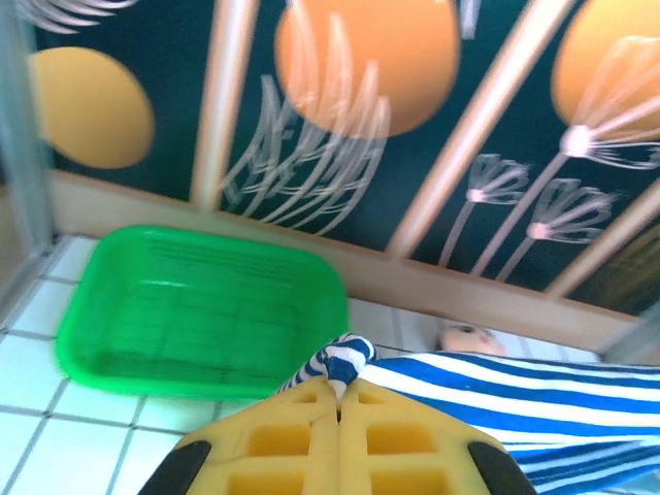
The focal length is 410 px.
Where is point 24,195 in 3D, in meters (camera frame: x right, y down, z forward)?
(-0.464, -0.083, 0.616)

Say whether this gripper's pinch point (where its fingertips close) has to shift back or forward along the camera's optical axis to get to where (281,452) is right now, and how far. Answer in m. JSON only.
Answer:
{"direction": "back", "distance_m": 0.021}

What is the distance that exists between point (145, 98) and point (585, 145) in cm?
63.3

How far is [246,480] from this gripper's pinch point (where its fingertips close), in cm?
3.7

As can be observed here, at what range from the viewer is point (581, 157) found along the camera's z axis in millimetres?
611

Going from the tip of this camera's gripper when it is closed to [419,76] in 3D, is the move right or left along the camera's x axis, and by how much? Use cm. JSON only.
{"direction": "right", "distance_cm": 11.8}

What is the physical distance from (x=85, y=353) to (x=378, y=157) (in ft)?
1.571

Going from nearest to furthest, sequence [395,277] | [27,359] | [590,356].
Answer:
[27,359], [395,277], [590,356]

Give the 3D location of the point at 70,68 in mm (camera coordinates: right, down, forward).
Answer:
(-335, -236, 525)

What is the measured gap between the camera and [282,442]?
7.2 cm

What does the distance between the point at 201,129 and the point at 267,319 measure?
0.320 metres

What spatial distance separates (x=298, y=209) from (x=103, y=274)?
306mm

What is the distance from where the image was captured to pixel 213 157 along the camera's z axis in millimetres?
614

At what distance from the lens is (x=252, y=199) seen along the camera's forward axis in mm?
665

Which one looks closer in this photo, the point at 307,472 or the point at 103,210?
the point at 307,472

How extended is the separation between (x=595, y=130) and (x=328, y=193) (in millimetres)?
401

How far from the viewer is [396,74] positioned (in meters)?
0.530

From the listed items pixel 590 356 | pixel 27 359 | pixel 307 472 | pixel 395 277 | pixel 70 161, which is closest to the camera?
pixel 307 472

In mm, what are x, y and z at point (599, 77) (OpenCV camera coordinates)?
(357, -227, 531)

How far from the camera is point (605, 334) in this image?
2.989ft

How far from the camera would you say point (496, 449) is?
62 mm

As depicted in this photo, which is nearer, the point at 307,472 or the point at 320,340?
the point at 307,472

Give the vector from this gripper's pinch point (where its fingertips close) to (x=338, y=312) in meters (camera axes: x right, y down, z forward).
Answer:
(0.015, 0.065, 0.547)

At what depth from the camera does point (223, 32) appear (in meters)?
0.497

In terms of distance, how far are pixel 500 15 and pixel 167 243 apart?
55.7 cm

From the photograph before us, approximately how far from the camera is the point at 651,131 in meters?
0.582
